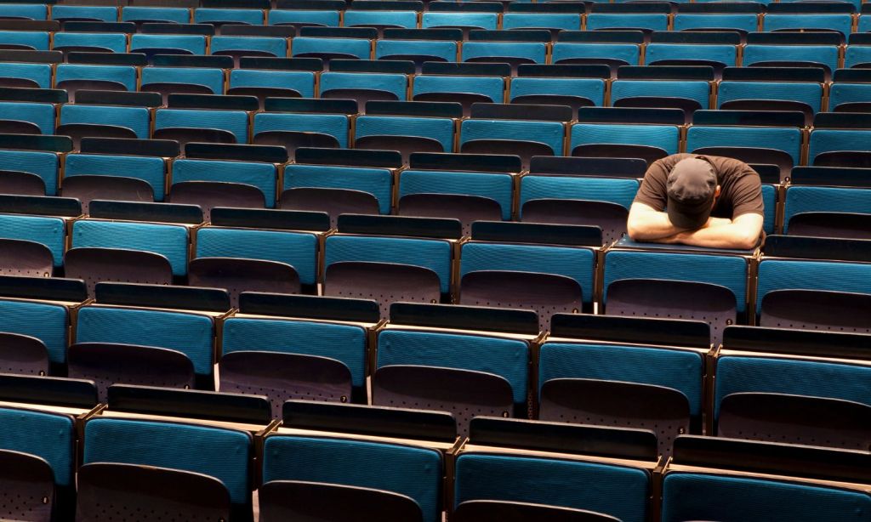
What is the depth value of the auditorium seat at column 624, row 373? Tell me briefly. Somewhere near 4.88 m.
